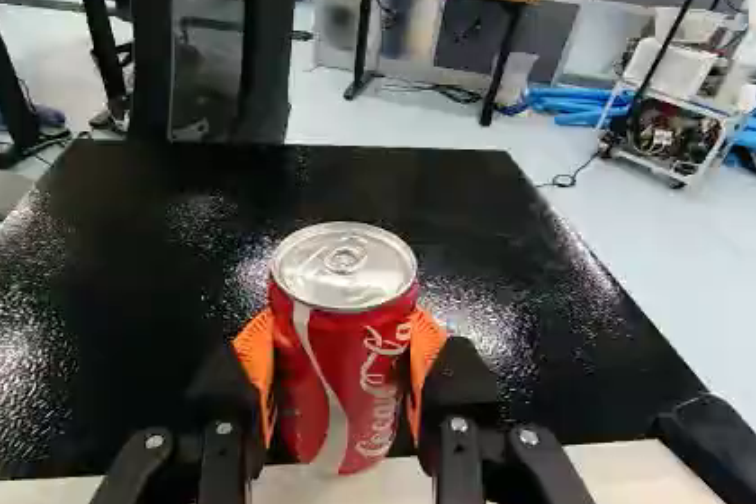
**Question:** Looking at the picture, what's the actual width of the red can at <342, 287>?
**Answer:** 1.9 inches.

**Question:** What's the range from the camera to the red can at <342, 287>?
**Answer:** 5.8 inches.

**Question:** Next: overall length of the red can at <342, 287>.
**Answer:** 4.4 inches.

